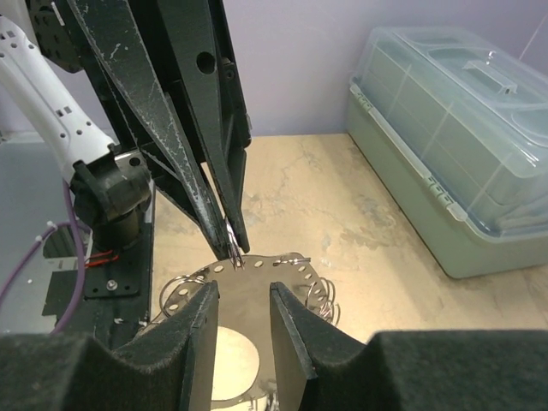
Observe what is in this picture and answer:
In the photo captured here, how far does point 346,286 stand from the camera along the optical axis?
52.3 centimetres

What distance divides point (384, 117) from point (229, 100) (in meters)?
0.51

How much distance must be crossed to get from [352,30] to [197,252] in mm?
484

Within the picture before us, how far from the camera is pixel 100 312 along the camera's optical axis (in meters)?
0.45

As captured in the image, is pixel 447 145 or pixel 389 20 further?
pixel 389 20

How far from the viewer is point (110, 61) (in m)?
0.15

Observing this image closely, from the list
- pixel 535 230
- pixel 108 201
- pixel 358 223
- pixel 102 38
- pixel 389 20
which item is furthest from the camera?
pixel 389 20

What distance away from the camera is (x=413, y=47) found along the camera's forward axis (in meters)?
0.61

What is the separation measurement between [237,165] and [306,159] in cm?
53.7

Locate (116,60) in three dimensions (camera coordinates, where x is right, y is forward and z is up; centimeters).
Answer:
(-6.4, 14.7, 5.9)

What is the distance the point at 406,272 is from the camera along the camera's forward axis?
0.55 meters

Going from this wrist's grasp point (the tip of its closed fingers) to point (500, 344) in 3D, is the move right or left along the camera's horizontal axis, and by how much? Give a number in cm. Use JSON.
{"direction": "right", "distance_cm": 3.3}

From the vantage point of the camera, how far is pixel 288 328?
8.9 cm

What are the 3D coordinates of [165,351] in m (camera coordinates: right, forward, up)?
(-0.021, 0.070, -0.028)

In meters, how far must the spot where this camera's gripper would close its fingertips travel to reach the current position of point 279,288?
0.03

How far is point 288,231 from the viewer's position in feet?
1.92

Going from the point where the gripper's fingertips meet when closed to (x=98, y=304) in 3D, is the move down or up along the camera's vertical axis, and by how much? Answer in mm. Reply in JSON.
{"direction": "down", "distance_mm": 97}

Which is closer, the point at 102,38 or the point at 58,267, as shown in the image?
the point at 102,38

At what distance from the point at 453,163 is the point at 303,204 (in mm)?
232

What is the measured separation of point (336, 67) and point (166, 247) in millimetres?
469

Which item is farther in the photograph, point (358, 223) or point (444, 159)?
point (358, 223)

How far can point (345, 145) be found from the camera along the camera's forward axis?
769 millimetres

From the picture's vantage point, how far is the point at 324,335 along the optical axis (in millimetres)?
84

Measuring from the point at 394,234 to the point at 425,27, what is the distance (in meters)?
0.38

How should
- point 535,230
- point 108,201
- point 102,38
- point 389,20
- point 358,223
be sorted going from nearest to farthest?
point 102,38, point 108,201, point 535,230, point 358,223, point 389,20

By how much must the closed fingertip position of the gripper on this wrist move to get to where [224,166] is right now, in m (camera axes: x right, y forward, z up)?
(-0.009, 0.009, 0.045)

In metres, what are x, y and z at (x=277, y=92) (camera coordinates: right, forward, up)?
(0.006, 0.735, 0.221)
